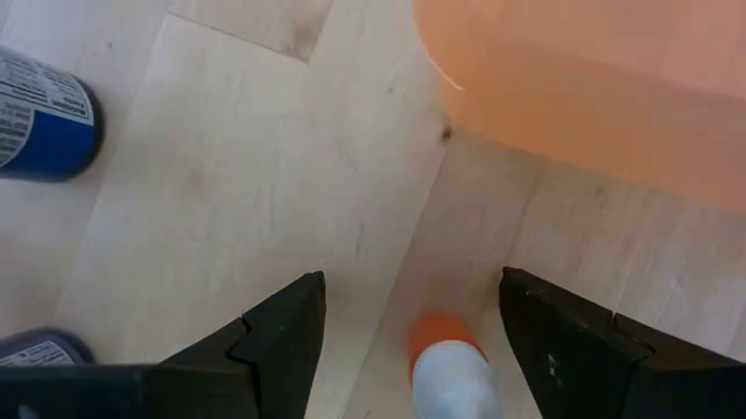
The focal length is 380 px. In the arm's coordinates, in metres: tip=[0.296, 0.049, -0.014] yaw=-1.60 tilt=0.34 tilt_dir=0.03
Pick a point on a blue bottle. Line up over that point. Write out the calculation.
Blue bottle: at (50, 109)
Going straight down, the gripper lands at: (411, 279)
Gap right in the picture ≈ -0.090 m
Gap up in the picture ≈ 0.045 m
Picture right, in the arm's axes = (cos(yaw), sin(yaw)) = (cos(-1.60), sin(-1.60)) = (-0.029, -1.000)
Picture up, in the arm's axes = (-sin(yaw), cos(yaw)) = (1.000, -0.029)
Move = gap right × picture right + gap up × picture up = -0.090 × (-0.029, -1.000) + 0.045 × (1.000, -0.029) = (0.048, 0.089) m
New position = tip + move = (0.296, 0.049) + (0.048, 0.089) = (0.344, 0.138) m
Length of the move = √(0.048² + 0.089²) = 0.101 m
Lined up before moving (within 0.02 m)? 0.101 ≥ 0.02, so no
